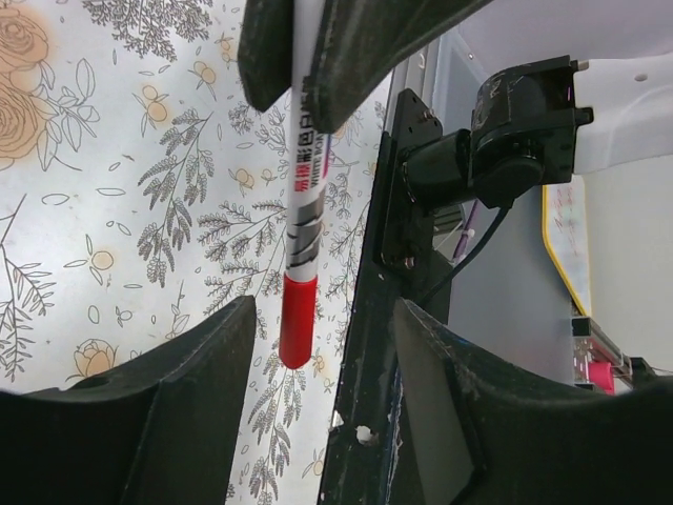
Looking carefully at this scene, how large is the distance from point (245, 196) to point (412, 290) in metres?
0.179

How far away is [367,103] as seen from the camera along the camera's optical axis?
37.3 cm

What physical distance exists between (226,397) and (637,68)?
0.321 meters

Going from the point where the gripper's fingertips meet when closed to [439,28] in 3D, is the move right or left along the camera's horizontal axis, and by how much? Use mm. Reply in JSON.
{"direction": "right", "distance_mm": 29}

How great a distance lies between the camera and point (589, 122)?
0.266 meters

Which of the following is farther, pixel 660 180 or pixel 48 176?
pixel 660 180

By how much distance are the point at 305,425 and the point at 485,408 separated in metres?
0.213

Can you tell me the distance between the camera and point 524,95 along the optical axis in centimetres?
28.9

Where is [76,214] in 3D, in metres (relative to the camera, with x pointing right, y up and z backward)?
(-0.117, 0.020, -0.190)

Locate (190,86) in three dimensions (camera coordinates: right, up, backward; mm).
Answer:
(-82, 101, -245)

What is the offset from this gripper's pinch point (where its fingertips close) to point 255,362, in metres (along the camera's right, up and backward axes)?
(-0.042, -0.044, -0.093)

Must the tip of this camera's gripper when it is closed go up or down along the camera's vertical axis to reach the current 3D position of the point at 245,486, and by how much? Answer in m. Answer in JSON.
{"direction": "down", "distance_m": 0.108}

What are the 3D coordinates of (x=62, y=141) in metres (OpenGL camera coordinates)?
(-0.125, 0.054, -0.191)

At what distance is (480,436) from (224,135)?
234 millimetres

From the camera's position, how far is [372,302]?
32.8 cm

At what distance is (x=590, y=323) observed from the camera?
2.244ft

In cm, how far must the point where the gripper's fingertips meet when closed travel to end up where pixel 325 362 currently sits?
14.1

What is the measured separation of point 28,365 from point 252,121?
0.614ft

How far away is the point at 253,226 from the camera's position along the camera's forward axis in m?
0.260

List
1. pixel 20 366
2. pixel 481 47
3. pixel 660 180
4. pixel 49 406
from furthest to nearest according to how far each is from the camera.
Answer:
pixel 660 180 > pixel 481 47 > pixel 20 366 > pixel 49 406

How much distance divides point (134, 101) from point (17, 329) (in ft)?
0.415

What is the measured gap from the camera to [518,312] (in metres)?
0.525

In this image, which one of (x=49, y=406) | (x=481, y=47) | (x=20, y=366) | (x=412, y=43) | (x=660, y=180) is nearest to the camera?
(x=49, y=406)

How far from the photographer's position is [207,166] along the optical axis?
24.4 cm

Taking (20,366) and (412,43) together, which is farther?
(20,366)

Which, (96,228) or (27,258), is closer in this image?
(27,258)

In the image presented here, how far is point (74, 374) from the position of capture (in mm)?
177
